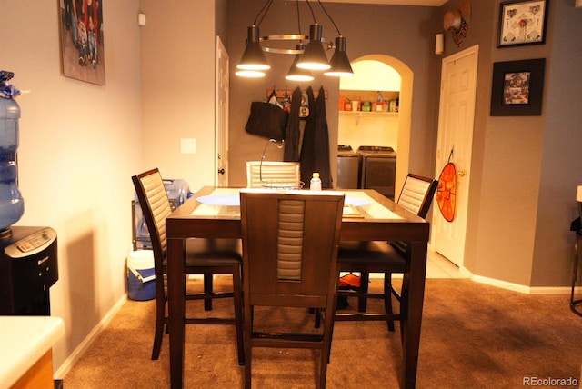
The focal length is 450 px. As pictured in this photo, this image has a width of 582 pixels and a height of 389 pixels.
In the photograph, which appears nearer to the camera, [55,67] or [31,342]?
[31,342]

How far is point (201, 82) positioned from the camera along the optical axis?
11.4ft

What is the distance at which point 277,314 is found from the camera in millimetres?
2980

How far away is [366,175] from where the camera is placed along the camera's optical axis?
22.9 feet

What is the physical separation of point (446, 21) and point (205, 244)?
10.8ft

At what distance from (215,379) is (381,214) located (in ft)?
3.83

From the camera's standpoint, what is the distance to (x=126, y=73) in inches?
122

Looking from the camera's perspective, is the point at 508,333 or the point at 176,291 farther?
the point at 508,333

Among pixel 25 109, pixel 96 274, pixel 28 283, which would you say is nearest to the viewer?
pixel 28 283

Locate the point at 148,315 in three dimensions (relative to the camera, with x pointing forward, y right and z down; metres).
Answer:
(2.96, -0.94, 0.80)

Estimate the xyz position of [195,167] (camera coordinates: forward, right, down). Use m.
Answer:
(3.59, -0.77, -0.22)

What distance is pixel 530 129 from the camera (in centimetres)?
342

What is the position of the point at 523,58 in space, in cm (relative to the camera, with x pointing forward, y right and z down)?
(342, 178, -104)

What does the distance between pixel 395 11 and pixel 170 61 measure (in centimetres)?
262

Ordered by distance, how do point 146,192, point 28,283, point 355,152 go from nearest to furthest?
point 28,283 < point 146,192 < point 355,152

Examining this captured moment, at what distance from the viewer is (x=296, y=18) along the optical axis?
470 centimetres

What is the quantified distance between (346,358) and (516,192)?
206cm

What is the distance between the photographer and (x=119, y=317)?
291 cm

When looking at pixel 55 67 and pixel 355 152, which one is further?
pixel 355 152

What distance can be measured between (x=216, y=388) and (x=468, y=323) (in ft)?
5.72

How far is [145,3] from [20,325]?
3106mm

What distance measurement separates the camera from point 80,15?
2260 millimetres

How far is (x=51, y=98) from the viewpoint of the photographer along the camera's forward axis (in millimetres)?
2021
